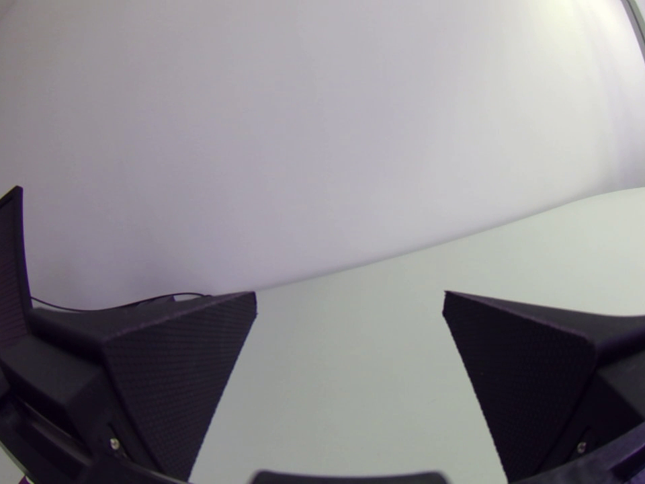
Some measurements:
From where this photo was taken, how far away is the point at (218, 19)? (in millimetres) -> About 675 mm.
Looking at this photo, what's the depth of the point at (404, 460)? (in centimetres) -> About 22.0 cm.
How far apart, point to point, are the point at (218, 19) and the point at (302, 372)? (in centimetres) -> About 90.8 cm.
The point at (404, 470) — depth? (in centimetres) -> About 21.0 cm.
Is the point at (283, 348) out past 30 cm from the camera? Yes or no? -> Yes.
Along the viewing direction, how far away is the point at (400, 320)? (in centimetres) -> About 47.2 cm.
